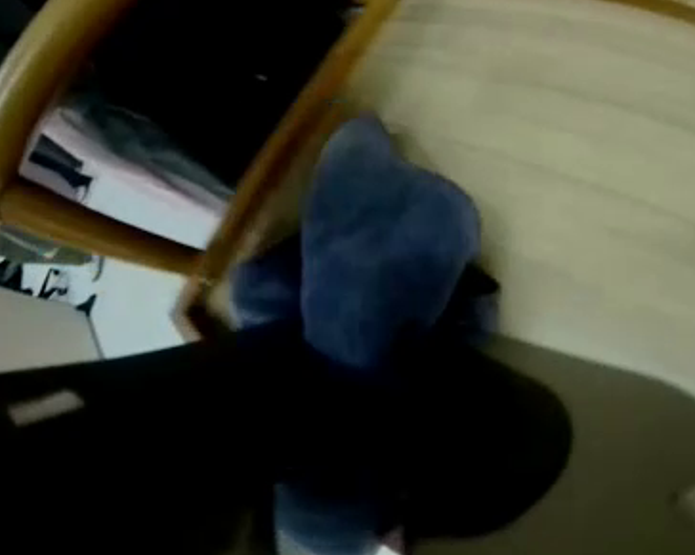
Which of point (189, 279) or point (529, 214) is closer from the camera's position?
point (529, 214)

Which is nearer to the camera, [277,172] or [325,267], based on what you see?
[325,267]

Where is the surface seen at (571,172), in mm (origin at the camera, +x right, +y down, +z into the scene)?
(95, -38, 96)

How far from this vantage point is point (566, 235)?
0.097 metres

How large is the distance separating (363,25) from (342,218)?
0.461 feet

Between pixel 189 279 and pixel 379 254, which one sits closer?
pixel 379 254

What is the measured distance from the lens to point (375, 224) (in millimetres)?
100

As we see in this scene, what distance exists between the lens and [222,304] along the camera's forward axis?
156 mm

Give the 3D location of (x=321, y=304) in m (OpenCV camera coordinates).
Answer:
(-0.009, 0.010, 0.105)

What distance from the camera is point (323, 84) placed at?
143mm

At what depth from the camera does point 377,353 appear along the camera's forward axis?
0.330 feet

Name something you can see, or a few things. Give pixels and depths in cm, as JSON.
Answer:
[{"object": "bunched blue cloth", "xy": [384, 226], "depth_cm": 9.9}]

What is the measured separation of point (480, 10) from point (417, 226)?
14.8 centimetres

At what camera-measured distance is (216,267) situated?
160 millimetres

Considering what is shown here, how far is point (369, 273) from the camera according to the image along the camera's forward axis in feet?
0.322

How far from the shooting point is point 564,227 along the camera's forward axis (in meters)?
0.098
